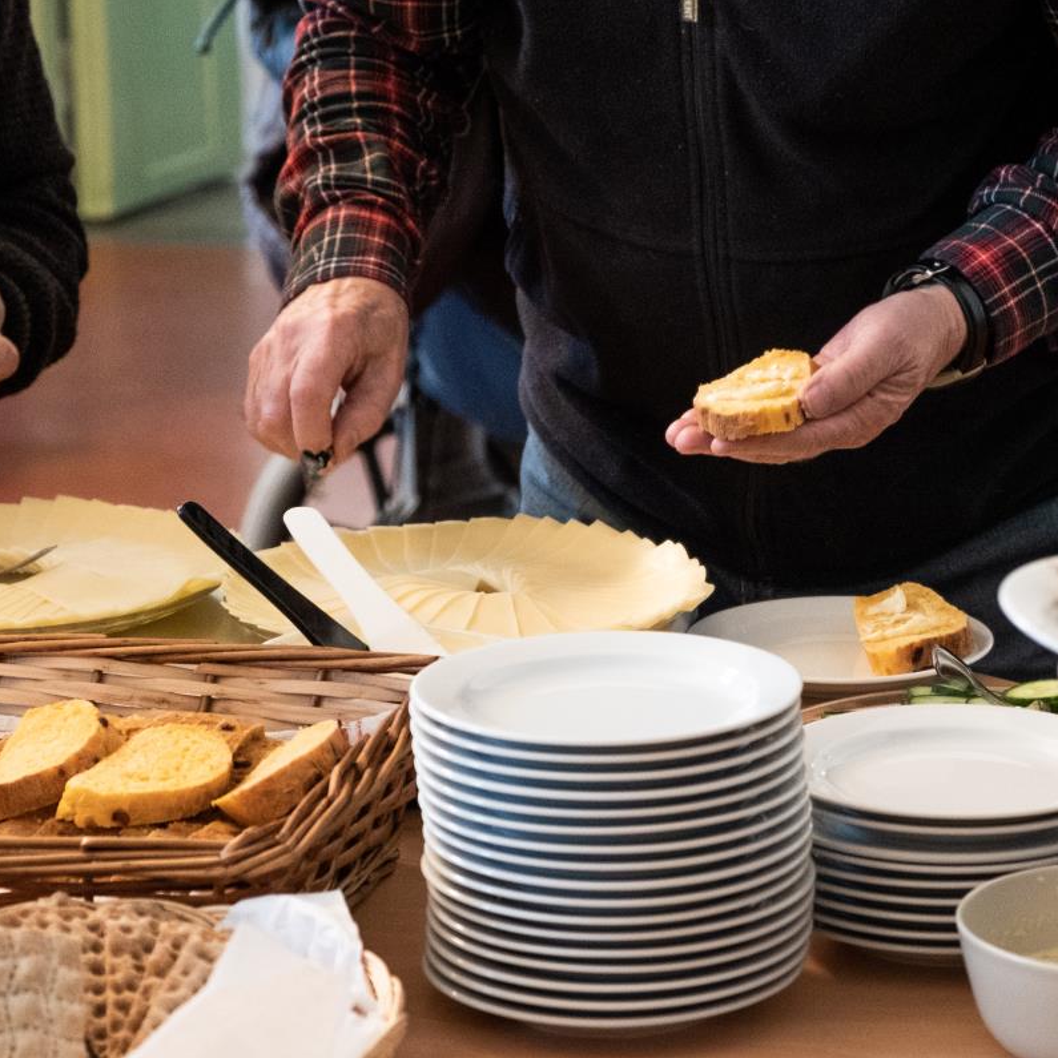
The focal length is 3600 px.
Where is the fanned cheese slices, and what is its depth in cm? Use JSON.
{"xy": [501, 578], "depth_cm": 202.0}
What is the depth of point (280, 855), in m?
1.585
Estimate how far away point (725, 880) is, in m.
1.578
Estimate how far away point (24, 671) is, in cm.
180.3
